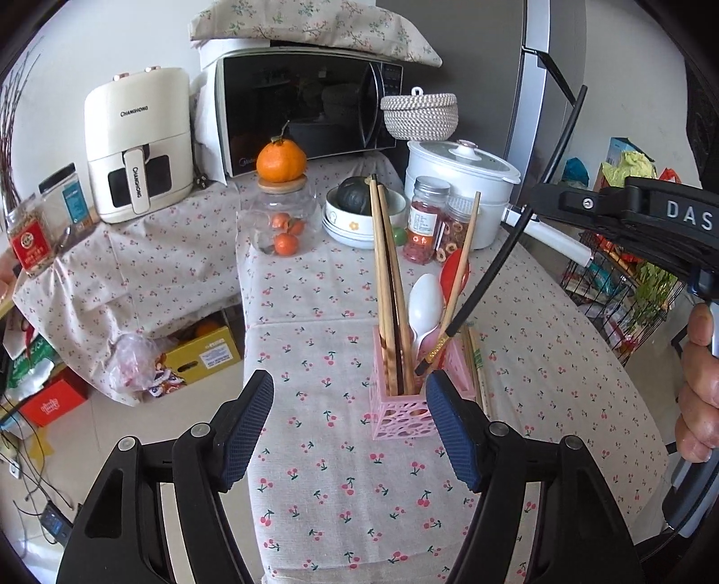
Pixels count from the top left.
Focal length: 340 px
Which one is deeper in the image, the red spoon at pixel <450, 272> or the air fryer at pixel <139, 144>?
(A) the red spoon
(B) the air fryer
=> (B)
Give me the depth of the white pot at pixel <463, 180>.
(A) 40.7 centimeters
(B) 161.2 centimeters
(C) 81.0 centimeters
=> (A)
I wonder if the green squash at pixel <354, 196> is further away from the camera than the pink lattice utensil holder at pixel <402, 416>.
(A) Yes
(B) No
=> (A)
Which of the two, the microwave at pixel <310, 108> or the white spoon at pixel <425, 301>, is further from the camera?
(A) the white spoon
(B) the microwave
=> (B)
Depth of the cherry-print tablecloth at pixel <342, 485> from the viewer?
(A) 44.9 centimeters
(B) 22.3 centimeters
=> (B)
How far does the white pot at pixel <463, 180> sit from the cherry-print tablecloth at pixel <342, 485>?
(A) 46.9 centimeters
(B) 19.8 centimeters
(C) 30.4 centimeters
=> (A)
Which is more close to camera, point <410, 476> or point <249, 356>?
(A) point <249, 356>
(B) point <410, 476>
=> (B)
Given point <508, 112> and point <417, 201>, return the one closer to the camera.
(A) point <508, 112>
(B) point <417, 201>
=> (B)
